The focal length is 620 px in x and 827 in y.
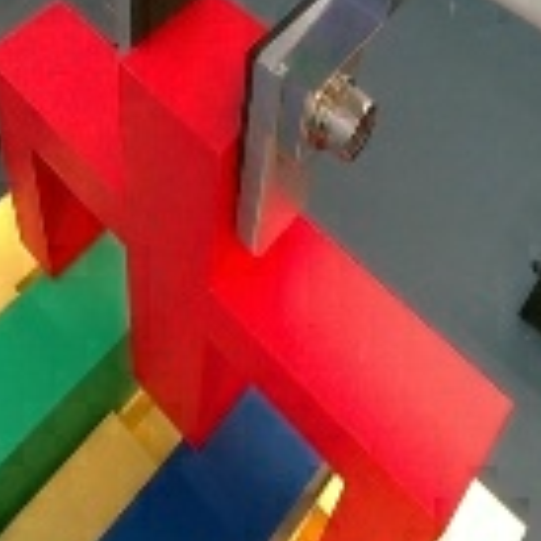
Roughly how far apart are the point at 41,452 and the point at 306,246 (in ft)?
0.368

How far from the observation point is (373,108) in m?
0.116

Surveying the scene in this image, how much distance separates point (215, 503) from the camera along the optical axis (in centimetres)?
19.4

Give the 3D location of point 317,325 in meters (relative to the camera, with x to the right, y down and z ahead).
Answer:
(0.010, 0.010, 0.147)

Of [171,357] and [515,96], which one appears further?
[515,96]

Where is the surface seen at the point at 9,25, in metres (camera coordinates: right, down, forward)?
(-0.158, -0.112, 0.357)

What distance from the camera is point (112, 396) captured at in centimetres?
23.1

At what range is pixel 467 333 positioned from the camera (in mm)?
344

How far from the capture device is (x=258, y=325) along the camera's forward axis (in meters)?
0.145

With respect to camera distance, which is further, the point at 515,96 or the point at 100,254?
the point at 515,96

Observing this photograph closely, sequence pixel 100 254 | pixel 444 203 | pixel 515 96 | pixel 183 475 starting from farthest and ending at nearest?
pixel 515 96 → pixel 444 203 → pixel 100 254 → pixel 183 475

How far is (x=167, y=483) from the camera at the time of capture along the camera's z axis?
194mm

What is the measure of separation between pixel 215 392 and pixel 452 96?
307 mm

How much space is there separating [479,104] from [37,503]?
35.0 cm

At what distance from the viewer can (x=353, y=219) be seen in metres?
0.372

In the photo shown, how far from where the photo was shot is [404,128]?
1.370 feet

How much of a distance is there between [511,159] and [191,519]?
306 mm

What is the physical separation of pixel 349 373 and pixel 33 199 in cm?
11.8

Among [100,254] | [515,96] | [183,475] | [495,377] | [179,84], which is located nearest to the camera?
[179,84]

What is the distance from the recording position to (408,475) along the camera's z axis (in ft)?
0.436

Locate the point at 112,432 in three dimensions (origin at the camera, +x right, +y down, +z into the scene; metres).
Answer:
(-0.059, 0.046, 0.226)
